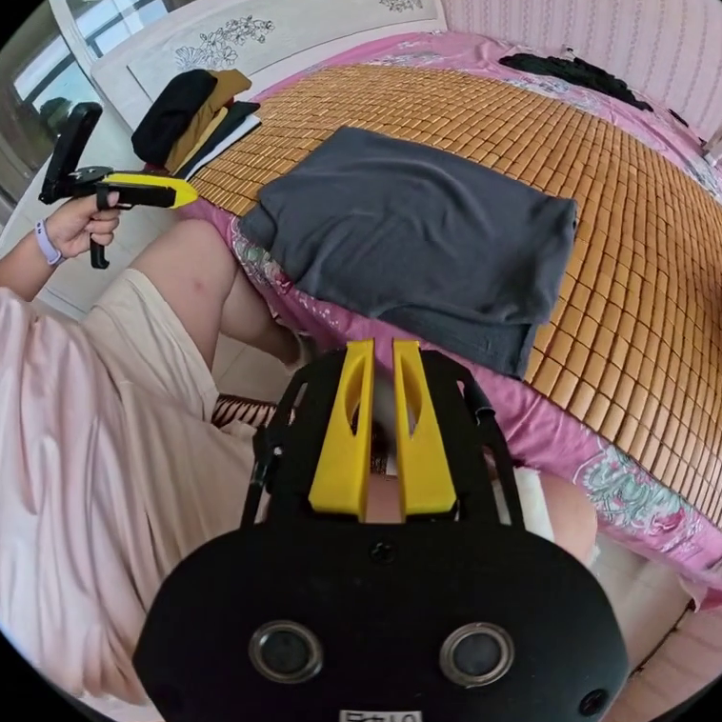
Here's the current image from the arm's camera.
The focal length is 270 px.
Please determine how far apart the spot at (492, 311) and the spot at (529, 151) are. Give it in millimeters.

They're about 399 millimeters apart.

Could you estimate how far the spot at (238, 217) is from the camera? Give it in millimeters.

Estimated at 438 millimeters.

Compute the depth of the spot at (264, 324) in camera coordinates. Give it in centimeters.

65.5 centimeters or so.

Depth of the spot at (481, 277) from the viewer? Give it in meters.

The spot at (481, 277) sits about 0.290 meters away.

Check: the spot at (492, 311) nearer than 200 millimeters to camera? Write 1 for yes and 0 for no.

0

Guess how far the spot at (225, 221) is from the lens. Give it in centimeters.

The camera is 45.9 centimeters from the spot at (225, 221).

